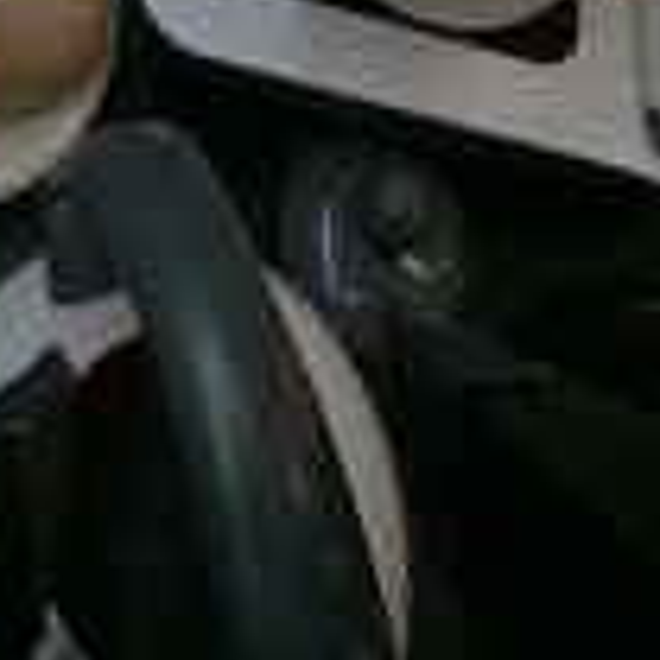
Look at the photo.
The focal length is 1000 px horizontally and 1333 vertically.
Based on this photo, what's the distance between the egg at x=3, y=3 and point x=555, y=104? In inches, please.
Around 7.1 inches.
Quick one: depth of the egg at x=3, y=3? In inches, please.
Around 10.7 inches.
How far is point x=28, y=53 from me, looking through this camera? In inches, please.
Around 10.9 inches.
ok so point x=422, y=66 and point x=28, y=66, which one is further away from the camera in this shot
Point x=422, y=66.
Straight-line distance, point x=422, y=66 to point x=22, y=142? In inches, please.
Around 5.1 inches.
